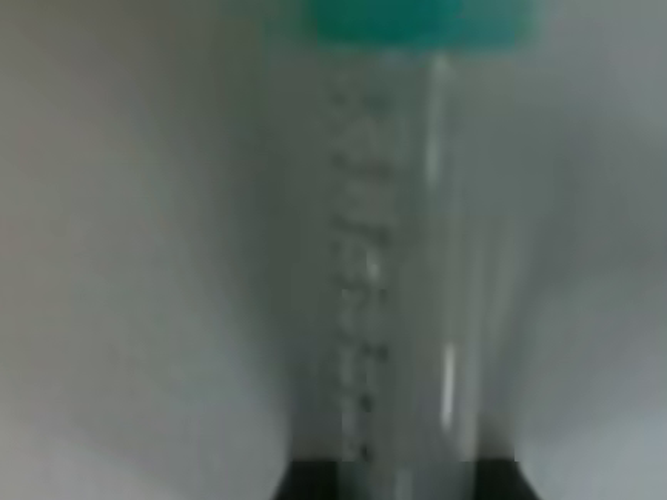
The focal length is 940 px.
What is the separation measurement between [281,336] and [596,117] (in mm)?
45

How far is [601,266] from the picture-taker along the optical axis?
4.36 inches

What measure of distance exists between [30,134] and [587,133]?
0.062m

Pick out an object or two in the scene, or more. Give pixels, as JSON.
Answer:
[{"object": "test tube", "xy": [398, 306]}]

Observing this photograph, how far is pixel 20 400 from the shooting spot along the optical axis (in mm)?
119

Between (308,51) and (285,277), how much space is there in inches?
1.05

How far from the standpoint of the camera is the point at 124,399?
118 mm

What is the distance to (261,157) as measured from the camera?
0.108m

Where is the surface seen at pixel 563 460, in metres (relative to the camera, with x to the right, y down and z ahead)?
(0.030, 0.027, 0.119)

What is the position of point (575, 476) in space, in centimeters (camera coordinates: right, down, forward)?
(3.1, 2.9, 12.0)

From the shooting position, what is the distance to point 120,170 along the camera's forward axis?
10.8 centimetres

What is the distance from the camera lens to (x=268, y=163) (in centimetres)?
10.8

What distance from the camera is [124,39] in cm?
10.3

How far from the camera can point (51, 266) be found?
11.2 centimetres
